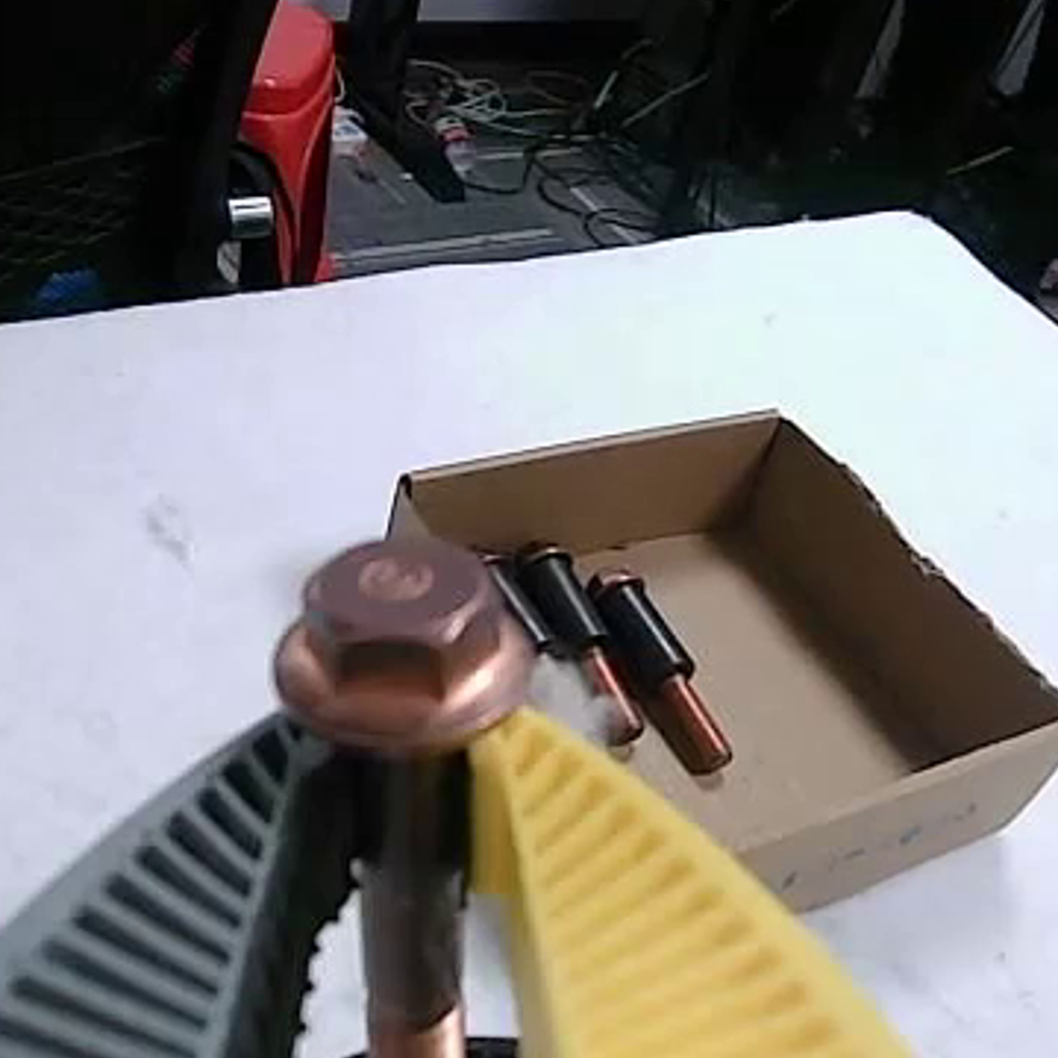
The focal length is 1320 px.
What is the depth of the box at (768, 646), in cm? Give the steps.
Actual size ≈ 16.5 cm
Endpoints: (565, 447), (968, 841)
Size in pixels = √((968 - 565)² + (841 - 447)²) = 564 px
Distance = focal length × actual size / size in pixels = 1320 × 16.5 / 564 = 38.6 cm
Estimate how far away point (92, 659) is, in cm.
38.9
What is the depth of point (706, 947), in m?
0.09
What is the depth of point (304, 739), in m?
0.12
